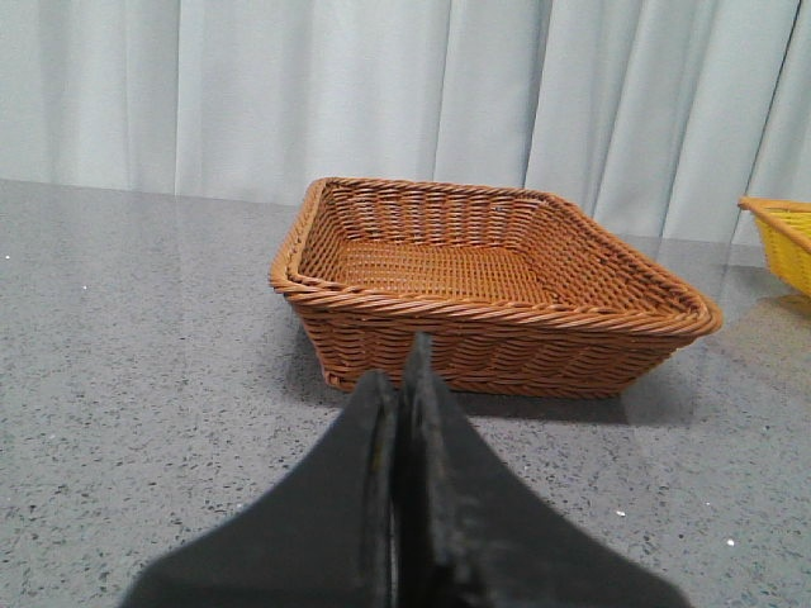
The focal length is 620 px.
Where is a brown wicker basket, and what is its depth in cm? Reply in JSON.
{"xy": [507, 335], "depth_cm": 31.1}
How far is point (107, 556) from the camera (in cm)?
22.1
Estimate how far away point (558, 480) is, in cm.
28.8
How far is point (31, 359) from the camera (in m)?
0.353
